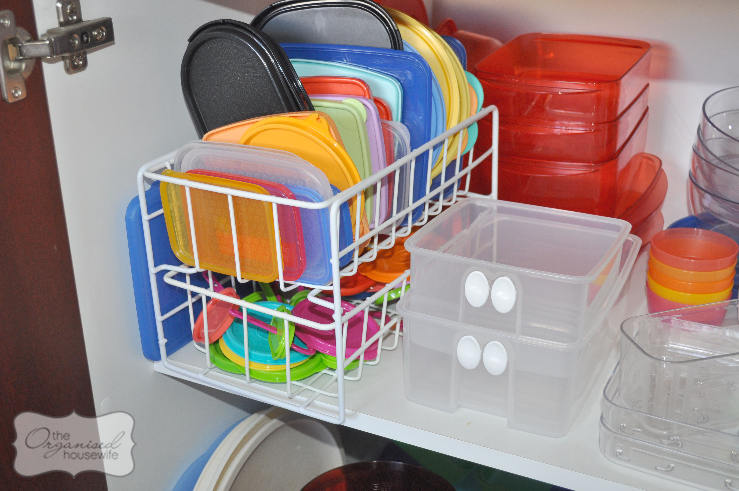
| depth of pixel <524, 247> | 0.93 metres |
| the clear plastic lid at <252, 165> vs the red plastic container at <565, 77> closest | The clear plastic lid |
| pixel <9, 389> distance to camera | 0.79 metres |
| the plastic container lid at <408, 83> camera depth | 0.88 metres |
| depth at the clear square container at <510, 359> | 0.82 metres |
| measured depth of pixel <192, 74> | 0.89 metres |
